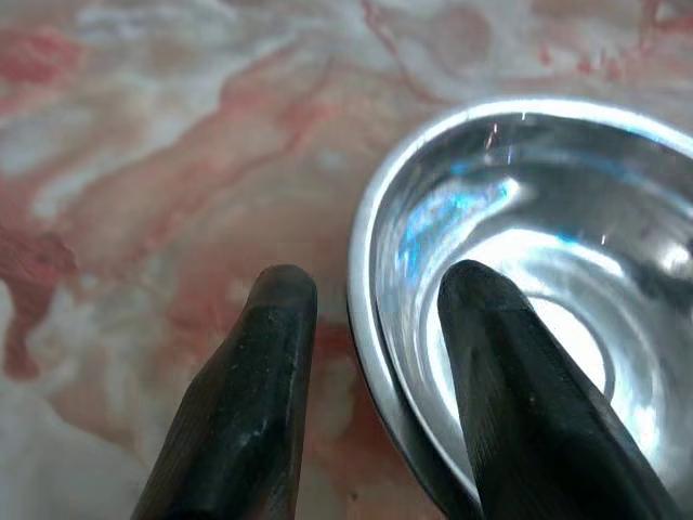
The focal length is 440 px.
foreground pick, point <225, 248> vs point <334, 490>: Point <334, 490>.
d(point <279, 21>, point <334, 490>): 232 mm.
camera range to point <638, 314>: 156 mm.
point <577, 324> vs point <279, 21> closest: Point <577, 324>.
